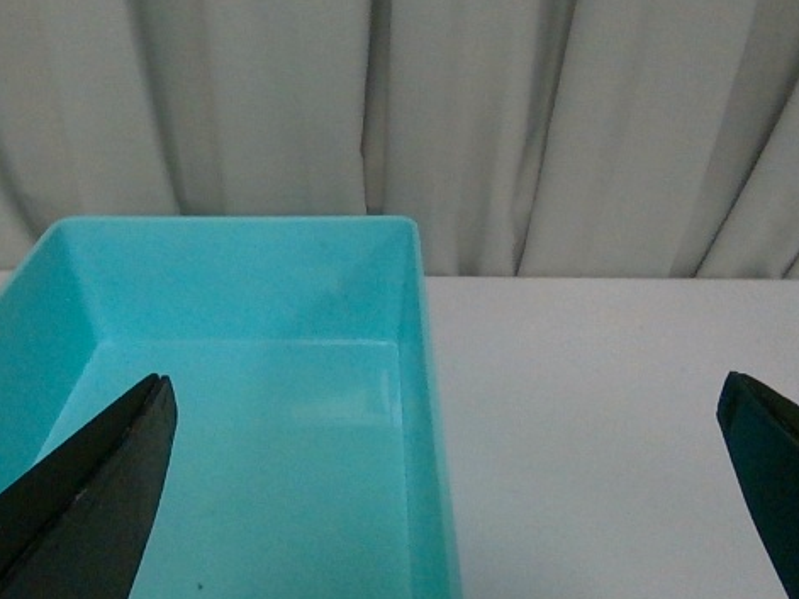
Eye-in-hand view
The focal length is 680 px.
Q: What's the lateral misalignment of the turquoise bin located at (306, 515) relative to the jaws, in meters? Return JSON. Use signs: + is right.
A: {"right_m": -0.047}
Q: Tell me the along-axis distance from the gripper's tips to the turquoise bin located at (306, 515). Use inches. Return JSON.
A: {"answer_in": 6.6}
